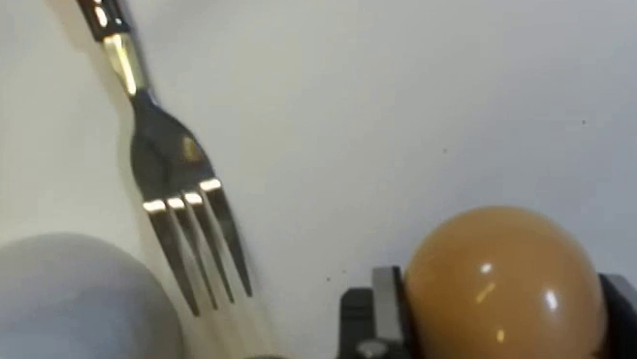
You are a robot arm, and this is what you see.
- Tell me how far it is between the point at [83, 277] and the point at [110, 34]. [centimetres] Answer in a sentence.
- The 3D distance between the point at [83, 277] and the point at [110, 34] comes to 7.8cm.
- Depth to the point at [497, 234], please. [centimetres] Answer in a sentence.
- Looking through the camera, the point at [497, 234] is about 14.9cm away.
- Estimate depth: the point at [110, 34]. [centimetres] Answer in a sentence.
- Along the camera's viewing axis, the point at [110, 34] is 23.5cm out.
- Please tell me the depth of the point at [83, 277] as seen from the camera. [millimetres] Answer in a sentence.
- From where the picture was taken, the point at [83, 277] is about 213mm away.
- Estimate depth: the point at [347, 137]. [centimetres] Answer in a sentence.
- The camera is separated from the point at [347, 137] by 23.8cm.
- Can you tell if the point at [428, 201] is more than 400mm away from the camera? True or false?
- false
